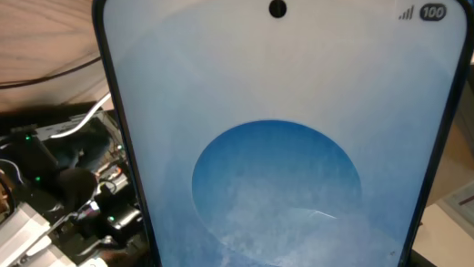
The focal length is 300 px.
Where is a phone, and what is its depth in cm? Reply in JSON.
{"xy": [285, 92], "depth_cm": 6.5}
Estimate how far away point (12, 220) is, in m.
0.434
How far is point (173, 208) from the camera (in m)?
0.080
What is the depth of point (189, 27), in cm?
6.1
